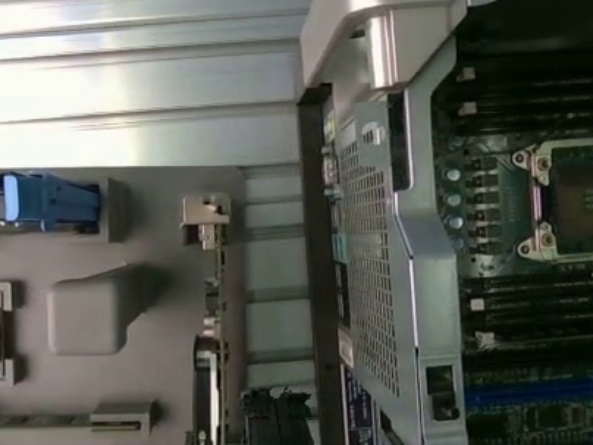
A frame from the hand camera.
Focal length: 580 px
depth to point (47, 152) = 14.1 inches.
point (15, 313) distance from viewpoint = 13.7 inches.
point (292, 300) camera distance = 14.7 inches.
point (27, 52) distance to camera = 14.1 inches.
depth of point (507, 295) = 14.4 inches.
